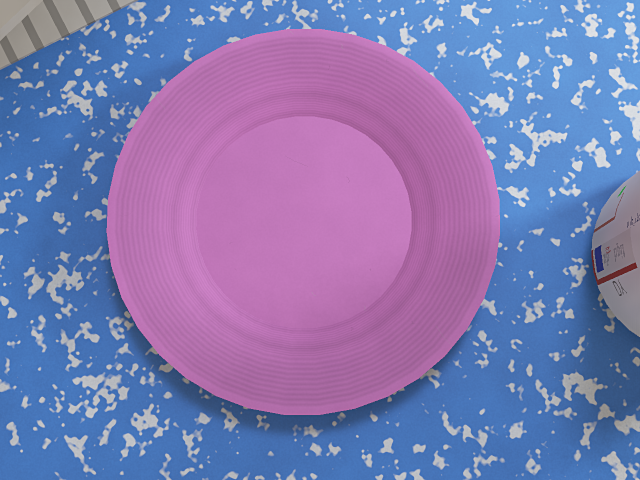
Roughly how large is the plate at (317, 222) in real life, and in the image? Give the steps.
Actual size ≈ 16.0 cm
Endpoints: (107, 222), (499, 222)
Size in the image = 499 - 107 = 392 px
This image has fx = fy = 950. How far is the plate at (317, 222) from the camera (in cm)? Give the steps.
Depth = focal length * actual size / size in the image = 950 * 16.0 / 392 = 38.8 cm
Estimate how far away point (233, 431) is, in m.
0.39
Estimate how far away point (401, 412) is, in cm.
38.9
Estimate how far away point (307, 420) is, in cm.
38.9
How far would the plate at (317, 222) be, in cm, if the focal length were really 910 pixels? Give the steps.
Depth = focal length * actual size / size in the image = 910 * 16.0 / 392 = 37.1 cm
